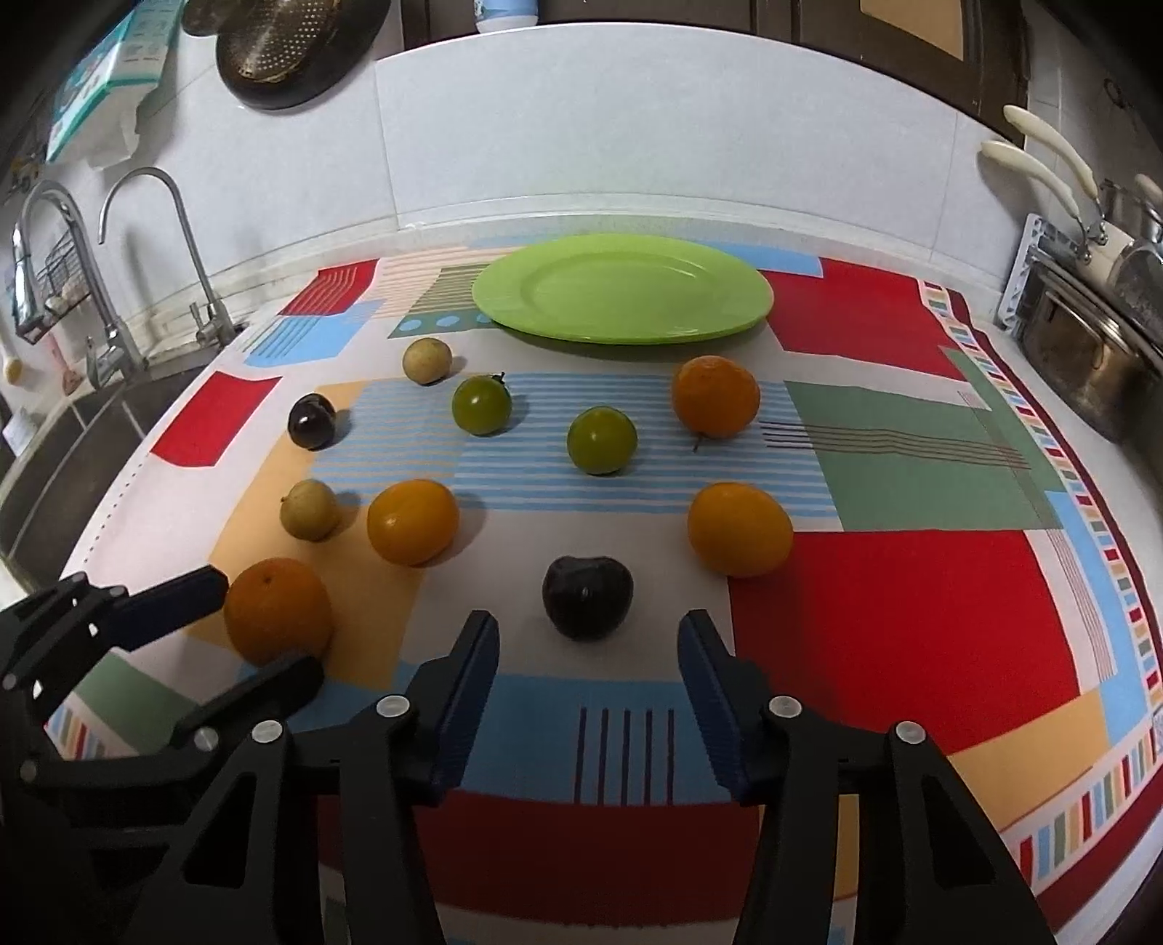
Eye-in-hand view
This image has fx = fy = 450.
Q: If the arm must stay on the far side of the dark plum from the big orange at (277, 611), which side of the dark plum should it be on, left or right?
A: right
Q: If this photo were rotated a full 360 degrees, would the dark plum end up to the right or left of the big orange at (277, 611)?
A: right
